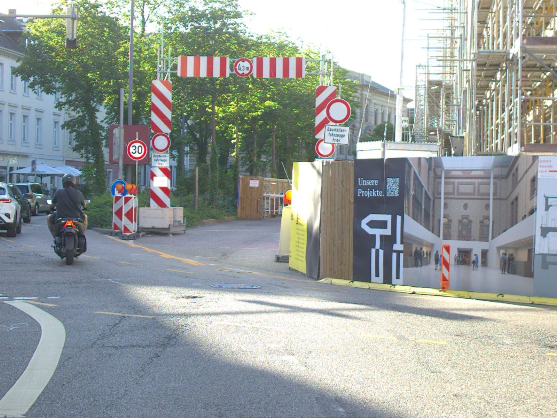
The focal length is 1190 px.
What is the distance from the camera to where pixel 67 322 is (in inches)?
539

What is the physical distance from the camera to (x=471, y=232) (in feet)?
57.1

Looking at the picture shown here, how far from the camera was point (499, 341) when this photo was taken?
12.2 m

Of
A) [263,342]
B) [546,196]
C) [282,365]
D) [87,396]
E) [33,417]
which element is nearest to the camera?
[33,417]

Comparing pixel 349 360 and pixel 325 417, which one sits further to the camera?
pixel 349 360

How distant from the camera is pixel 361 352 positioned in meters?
11.3

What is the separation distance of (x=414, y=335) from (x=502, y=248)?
4.93 meters

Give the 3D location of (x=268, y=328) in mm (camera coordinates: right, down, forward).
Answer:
(-103, 1292, 12972)

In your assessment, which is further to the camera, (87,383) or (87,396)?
(87,383)

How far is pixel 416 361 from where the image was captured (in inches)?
427

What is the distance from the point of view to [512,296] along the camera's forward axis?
16.5 meters

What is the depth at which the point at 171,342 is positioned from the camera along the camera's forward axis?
12.0m

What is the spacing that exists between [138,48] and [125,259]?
29.8m

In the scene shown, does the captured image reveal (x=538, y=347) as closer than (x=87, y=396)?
No

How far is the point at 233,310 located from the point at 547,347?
438 centimetres

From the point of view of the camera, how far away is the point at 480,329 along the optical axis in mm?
13102

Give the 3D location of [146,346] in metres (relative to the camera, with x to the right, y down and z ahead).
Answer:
(-1.28, 1.33, 11.63)

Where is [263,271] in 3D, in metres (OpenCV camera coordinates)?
(-0.27, 1.10, 21.24)

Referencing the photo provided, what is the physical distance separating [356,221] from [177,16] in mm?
35785

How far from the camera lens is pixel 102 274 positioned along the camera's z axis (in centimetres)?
1984

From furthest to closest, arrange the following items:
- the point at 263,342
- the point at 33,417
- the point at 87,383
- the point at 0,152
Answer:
the point at 0,152
the point at 263,342
the point at 87,383
the point at 33,417

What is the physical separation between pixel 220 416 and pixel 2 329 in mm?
5664

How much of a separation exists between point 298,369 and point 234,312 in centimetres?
440
